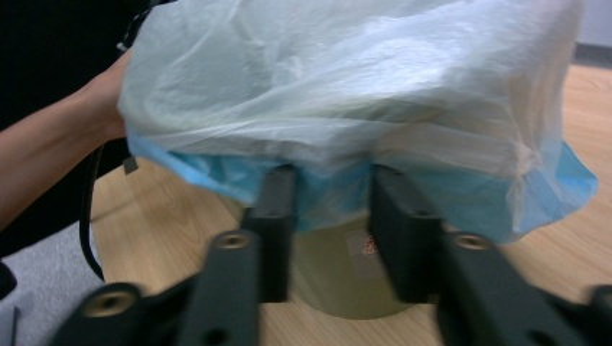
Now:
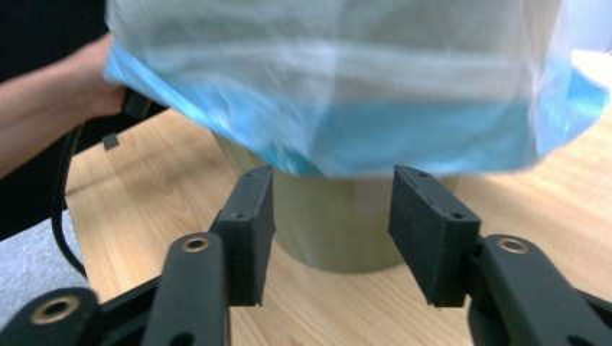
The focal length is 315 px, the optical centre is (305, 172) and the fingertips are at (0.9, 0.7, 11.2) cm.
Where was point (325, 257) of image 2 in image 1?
[330, 301]
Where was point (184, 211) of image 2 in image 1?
[198, 243]
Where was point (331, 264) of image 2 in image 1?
[336, 308]
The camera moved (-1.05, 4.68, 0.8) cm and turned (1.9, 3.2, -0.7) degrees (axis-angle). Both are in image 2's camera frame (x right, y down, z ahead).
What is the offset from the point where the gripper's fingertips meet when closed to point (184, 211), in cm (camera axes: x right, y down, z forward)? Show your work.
Match in image 1: (198, 243)
Lens distortion: small
Corrected for the turn = (198, 243) rotated by (-1.9, -3.2, 0.7) degrees = (176, 254)
Disparity in y = 254 - 211 = 43 px
Pixels from centre = 254 - 172 = 82 px
Depth = (focal length * move down - pixels from centre * move ahead) / disparity = (315 * 4.68 - 82 * 0.8) / 43 = (1474.2 - 65.6) / 43 = 1408.6 / 43 = 32.8 cm
Right of the camera = (x - centre x) * depth / focal length = (184 - 305) * 32.8 / 315 = -12.6 cm
Down from the camera = (y - centre y) * depth / focal length = (211 - 172) * 32.8 / 315 = 4.1 cm
Offset = (right, down, depth) - fingertips = (-12.6, 4.1, 32.8) - (0.9, 0.7, 11.2) = (-13.5, 3.4, 21.6) cm
Between the fingers? no
